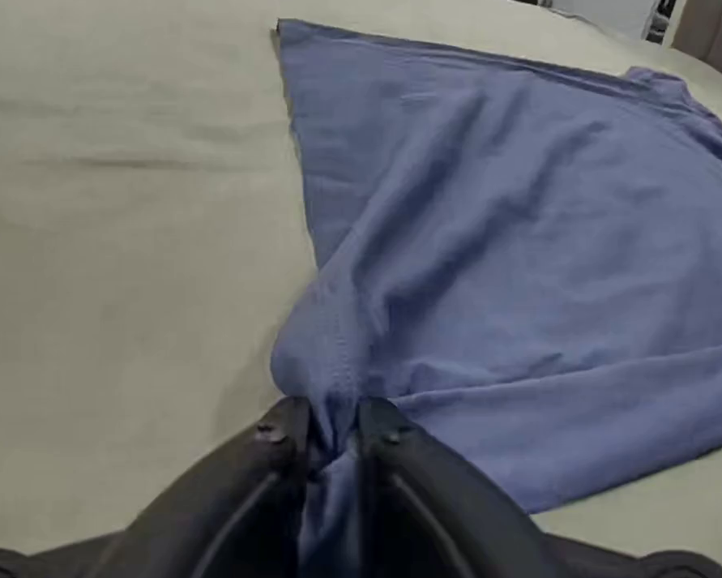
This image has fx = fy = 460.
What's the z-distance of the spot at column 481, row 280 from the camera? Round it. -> 7 inches.
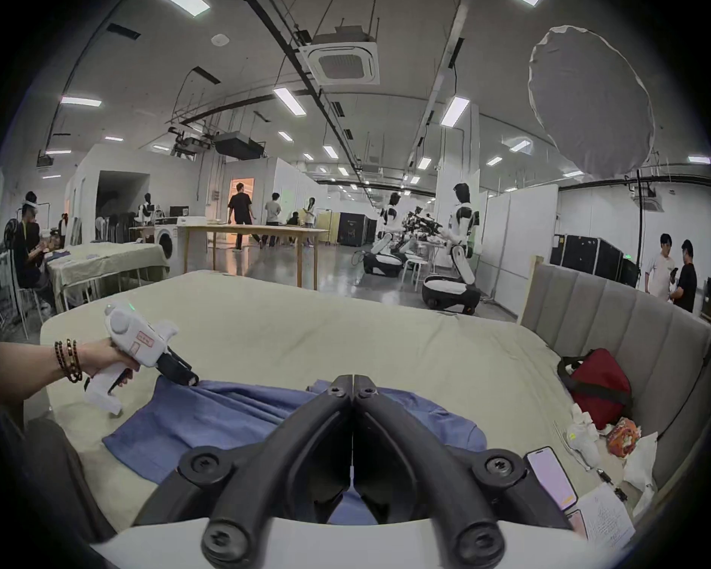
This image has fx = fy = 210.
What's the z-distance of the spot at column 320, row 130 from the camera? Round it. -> 271 inches.
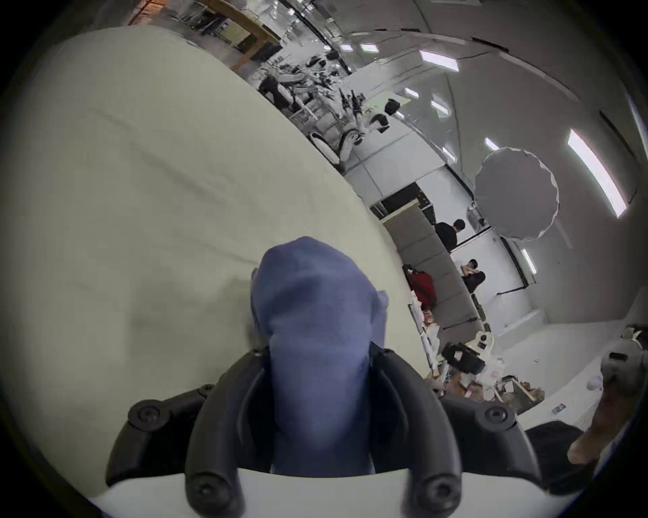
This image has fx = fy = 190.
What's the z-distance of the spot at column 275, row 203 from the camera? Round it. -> 11 inches.
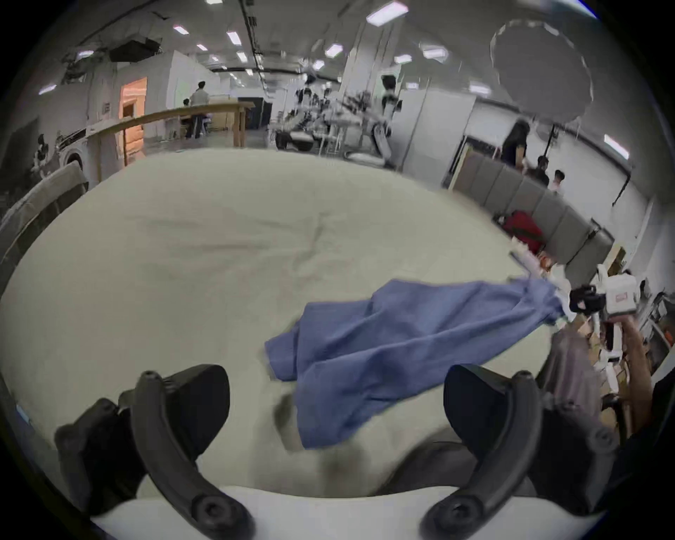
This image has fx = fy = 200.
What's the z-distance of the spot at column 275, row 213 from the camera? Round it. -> 13 inches.
